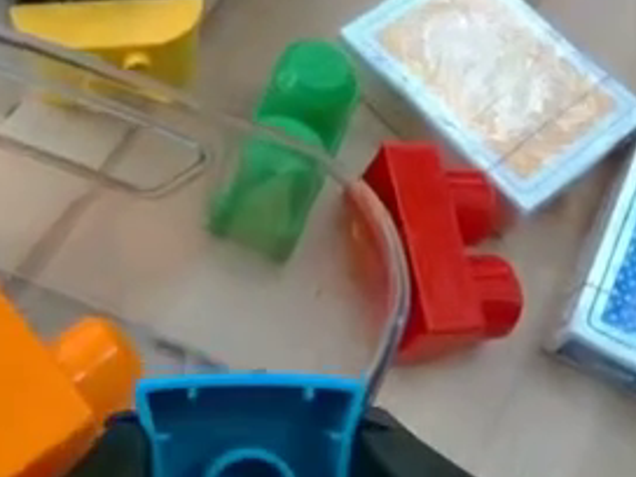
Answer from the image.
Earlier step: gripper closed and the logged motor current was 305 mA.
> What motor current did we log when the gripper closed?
The logged motor current was 305 mA.
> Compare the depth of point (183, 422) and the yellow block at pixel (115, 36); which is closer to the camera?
point (183, 422)
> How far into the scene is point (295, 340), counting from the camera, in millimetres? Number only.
244
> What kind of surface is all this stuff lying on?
A beige, tile-like surface
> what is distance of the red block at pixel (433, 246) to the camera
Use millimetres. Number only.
232
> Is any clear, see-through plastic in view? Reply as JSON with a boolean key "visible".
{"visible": true}
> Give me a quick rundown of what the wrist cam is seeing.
Several brightly coloured plastic toy blocks are scattered about, along with what look like card decks or small boxes on the right. A clear, see-through plastic piece crosses the left side of the view, and a blue part sits at the bottom edge.
